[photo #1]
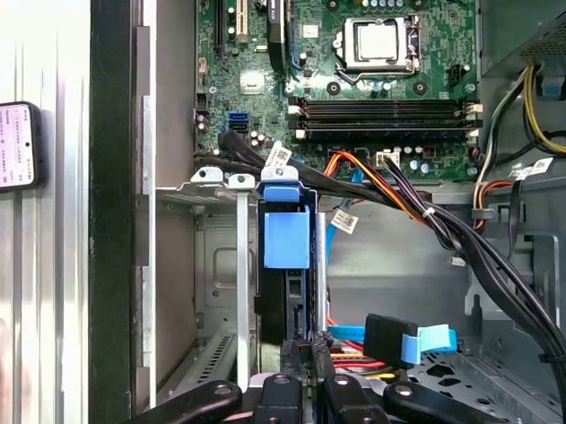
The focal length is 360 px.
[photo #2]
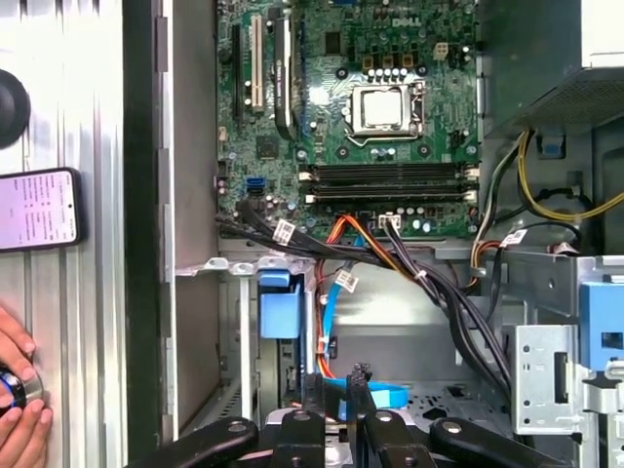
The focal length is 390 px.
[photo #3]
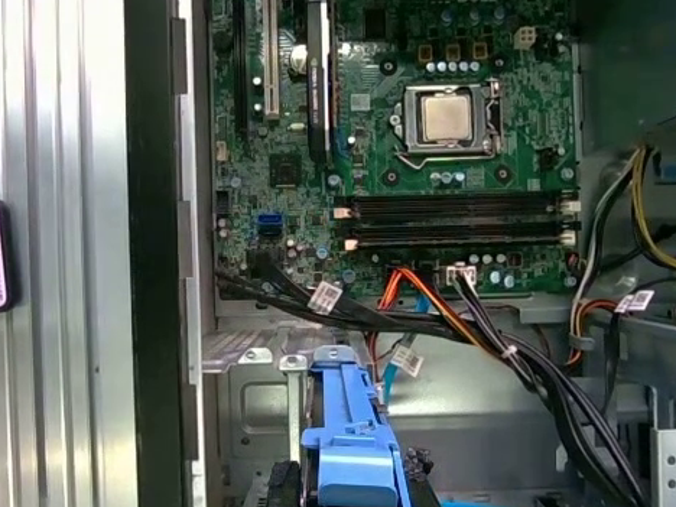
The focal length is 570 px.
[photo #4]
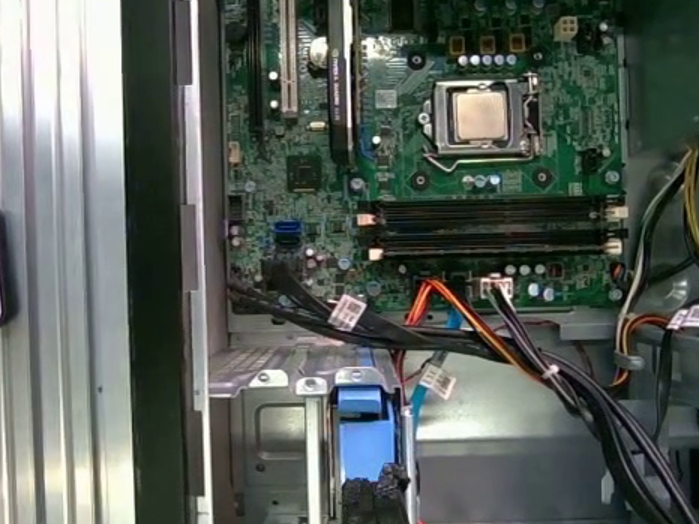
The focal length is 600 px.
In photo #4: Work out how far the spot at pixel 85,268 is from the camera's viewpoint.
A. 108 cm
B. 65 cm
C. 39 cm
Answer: C. 39 cm
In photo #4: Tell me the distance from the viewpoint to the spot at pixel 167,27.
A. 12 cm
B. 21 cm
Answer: B. 21 cm
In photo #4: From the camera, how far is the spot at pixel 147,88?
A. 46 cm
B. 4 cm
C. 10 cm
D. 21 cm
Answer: D. 21 cm
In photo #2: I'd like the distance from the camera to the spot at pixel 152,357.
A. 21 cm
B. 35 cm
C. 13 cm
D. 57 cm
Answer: A. 21 cm
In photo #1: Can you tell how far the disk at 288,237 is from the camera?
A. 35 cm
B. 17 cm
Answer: B. 17 cm
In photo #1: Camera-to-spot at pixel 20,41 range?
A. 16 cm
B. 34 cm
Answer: B. 34 cm
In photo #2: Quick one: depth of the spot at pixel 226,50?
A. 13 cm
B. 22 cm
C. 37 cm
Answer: C. 37 cm
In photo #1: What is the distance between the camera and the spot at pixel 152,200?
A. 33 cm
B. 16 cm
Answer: B. 16 cm
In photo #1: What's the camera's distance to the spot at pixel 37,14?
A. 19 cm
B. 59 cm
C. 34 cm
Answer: C. 34 cm
